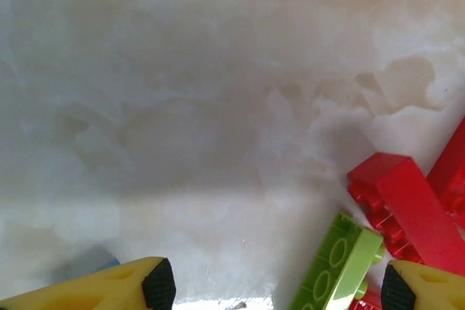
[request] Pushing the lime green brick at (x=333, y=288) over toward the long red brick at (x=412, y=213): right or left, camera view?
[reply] right
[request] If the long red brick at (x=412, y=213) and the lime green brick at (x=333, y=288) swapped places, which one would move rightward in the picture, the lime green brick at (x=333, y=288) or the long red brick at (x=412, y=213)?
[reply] the lime green brick
